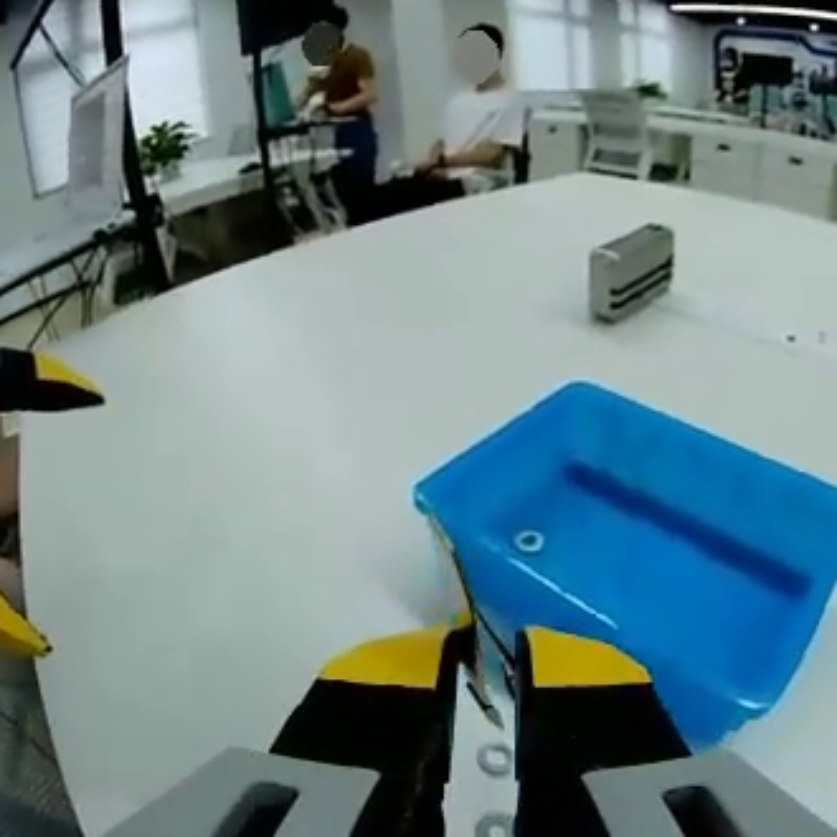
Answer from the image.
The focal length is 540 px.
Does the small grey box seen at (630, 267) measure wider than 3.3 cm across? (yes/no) yes
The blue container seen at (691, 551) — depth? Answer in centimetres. 24 cm
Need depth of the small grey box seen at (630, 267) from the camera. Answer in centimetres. 46 cm
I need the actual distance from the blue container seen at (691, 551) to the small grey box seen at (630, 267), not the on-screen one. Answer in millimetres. 283 mm
